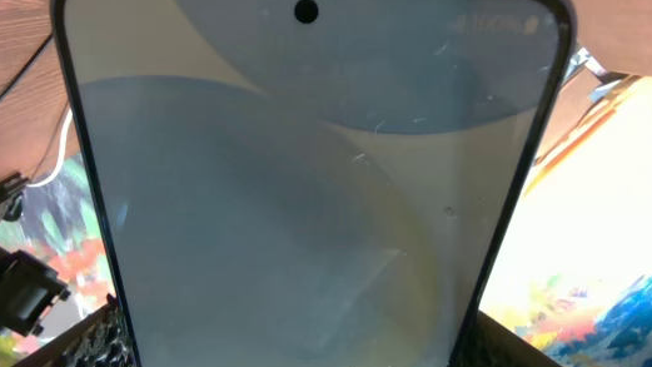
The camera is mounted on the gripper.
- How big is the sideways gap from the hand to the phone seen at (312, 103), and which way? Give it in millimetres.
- Right: 3 millimeters.
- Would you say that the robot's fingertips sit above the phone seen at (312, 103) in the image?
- No.
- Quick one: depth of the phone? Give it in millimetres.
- 67 millimeters.
